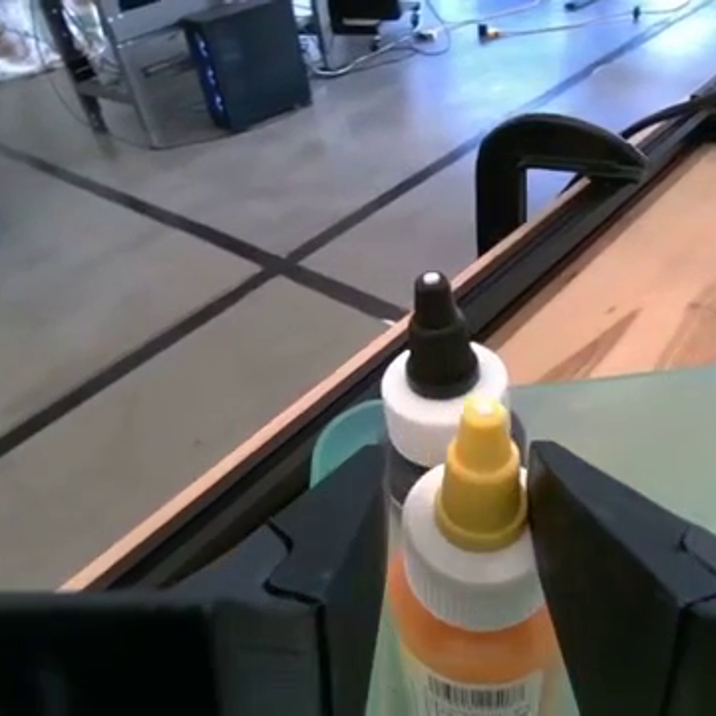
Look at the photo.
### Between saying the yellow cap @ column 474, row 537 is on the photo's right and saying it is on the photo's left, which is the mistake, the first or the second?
The second.

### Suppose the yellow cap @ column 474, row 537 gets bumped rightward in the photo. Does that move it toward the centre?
No.

